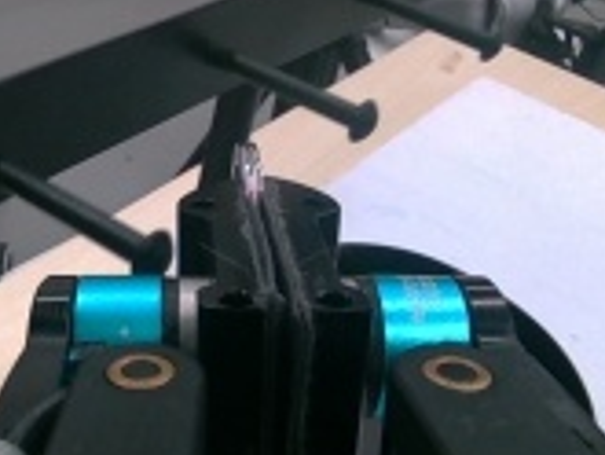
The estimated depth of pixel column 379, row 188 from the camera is 48.1 cm.
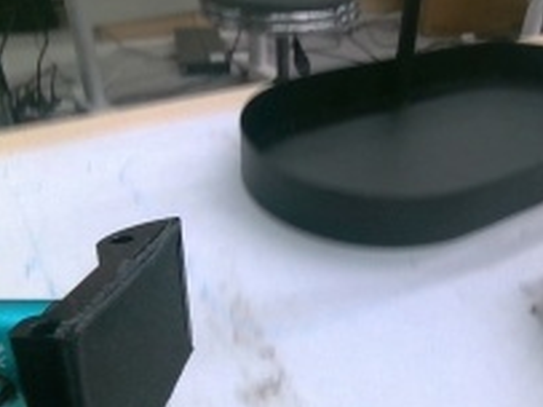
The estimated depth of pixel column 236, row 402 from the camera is 20.1 cm.
